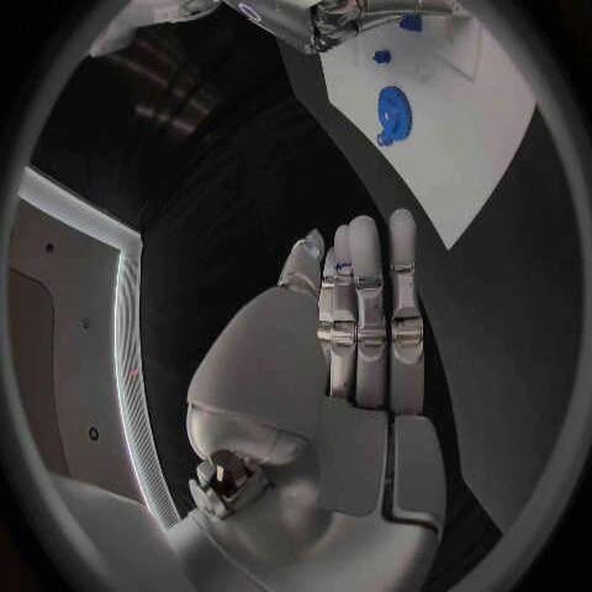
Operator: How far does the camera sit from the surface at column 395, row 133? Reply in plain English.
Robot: Its depth is about 6.0 inches.
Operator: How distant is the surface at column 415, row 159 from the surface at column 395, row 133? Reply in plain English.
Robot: roughly 1.5 inches
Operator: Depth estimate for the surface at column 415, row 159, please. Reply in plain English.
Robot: Approximately 6.2 inches.
